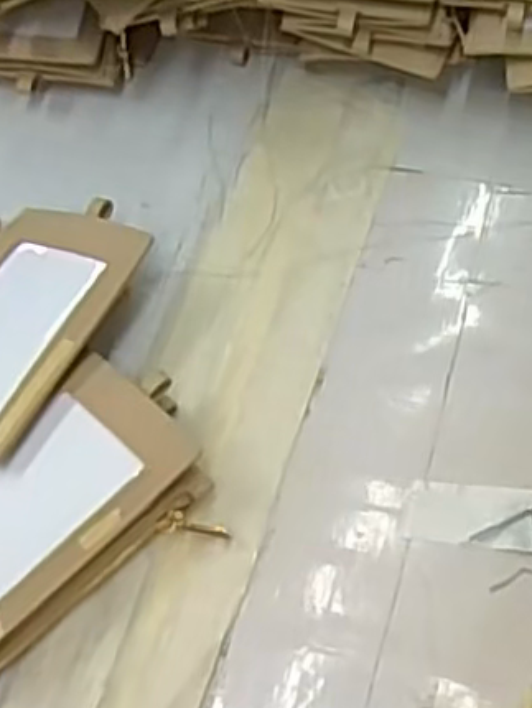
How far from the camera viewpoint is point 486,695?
1.135 ft

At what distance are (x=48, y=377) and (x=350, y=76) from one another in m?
0.21

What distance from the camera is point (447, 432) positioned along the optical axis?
1.285ft

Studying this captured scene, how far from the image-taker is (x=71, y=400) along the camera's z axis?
0.39 meters

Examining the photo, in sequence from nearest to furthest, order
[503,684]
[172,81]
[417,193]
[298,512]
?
[503,684]
[298,512]
[417,193]
[172,81]

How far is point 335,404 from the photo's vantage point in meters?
0.40

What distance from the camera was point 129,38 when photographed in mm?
488

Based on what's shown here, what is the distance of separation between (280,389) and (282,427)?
0.02 m

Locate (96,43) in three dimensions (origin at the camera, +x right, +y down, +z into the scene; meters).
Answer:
(-0.077, -0.143, 0.470)

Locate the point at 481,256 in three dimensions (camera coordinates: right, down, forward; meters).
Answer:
(0.092, -0.042, 0.423)

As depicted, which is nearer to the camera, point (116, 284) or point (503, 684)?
point (503, 684)

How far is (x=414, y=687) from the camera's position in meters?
0.35

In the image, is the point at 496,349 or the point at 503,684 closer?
the point at 503,684

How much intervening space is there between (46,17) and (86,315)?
168mm

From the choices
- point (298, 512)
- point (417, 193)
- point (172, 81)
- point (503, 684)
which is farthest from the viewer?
point (172, 81)

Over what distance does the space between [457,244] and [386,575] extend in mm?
147

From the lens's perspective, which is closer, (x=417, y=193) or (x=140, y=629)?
(x=140, y=629)

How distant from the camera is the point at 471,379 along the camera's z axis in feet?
1.31

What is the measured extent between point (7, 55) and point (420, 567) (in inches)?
11.74

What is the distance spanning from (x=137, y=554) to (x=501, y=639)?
13.5 centimetres

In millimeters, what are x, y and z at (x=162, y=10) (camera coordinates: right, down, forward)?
(-45, -149, 442)

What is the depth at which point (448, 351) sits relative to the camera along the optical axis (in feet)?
1.33

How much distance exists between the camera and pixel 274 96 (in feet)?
1.57
